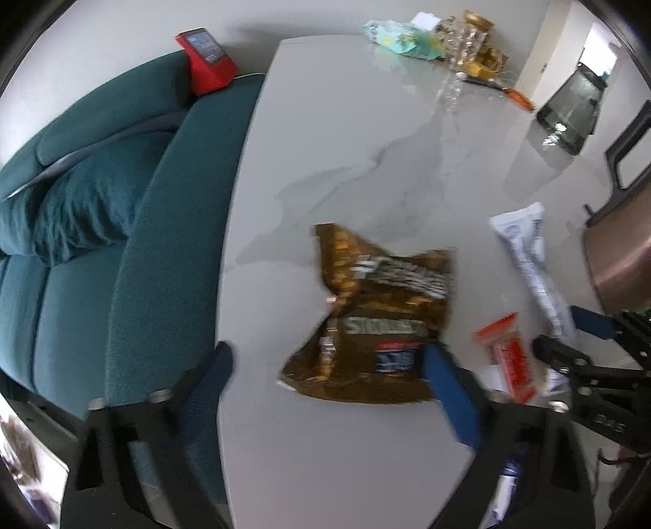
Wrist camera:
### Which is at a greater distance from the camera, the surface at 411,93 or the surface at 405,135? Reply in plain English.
Between the surface at 411,93 and the surface at 405,135, the one lying at greater depth is the surface at 411,93.

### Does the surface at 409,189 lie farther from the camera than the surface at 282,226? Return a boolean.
true

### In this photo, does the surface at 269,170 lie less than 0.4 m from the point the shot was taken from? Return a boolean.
true

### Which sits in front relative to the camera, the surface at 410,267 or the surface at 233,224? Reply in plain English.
From the camera's viewpoint, the closer of the surface at 410,267 and the surface at 233,224 is the surface at 410,267.

